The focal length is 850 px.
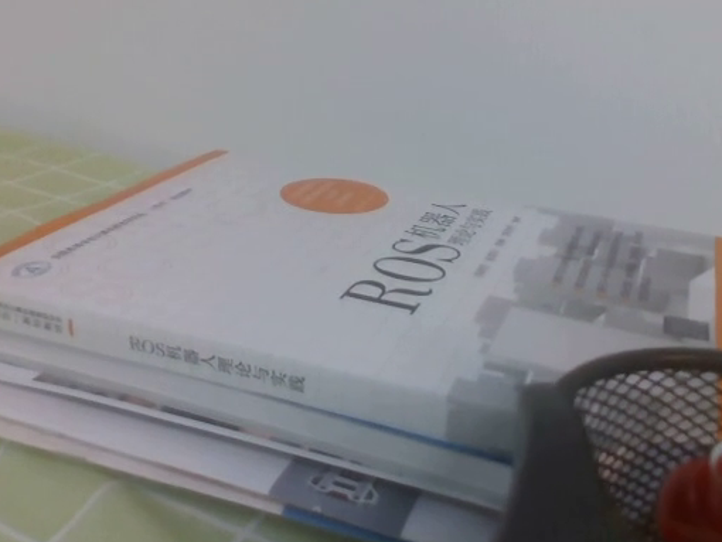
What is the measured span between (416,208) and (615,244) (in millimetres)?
89

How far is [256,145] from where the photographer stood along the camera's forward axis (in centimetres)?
58.0

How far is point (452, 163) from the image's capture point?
1.678ft

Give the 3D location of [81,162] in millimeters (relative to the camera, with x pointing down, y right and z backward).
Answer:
(-79, -203, -634)

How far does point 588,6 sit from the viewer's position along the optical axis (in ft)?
1.458

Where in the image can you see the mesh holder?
(650, 392)

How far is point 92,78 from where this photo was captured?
2.078ft

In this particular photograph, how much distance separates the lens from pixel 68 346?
0.959ft

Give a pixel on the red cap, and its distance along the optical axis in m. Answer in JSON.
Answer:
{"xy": [718, 518], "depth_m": 0.108}

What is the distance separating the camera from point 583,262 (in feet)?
1.128

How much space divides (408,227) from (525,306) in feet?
0.279

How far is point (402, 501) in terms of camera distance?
0.845 ft

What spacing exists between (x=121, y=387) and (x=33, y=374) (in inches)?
1.37

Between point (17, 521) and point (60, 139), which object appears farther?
point (60, 139)

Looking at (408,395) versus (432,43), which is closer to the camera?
(408,395)

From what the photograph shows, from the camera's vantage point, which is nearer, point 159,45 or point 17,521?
point 17,521

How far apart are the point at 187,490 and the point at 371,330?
83mm

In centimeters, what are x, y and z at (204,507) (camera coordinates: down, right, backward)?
(7.8, -5.1, -28.1)

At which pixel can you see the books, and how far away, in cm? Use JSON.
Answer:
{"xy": [296, 307], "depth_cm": 29.1}

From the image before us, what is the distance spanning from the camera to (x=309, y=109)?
0.549 m
